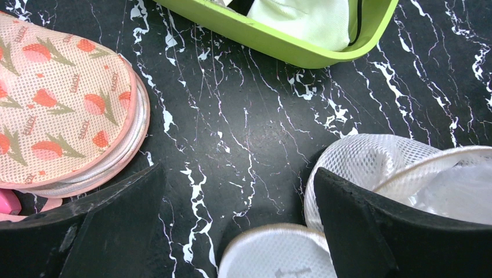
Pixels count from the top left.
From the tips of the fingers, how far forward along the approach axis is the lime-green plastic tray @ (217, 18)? 8.2 inches in the pointing direction.
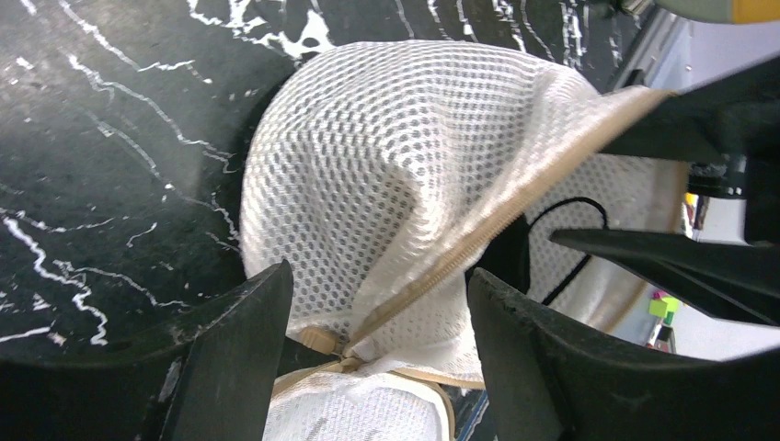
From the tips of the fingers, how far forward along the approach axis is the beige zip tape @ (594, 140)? 0.9 inches in the pointing direction.
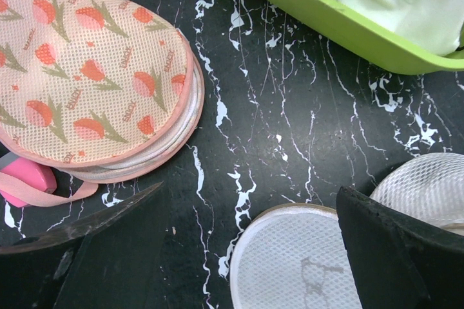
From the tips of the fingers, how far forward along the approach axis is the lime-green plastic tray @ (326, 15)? 7.3 inches in the pointing direction.
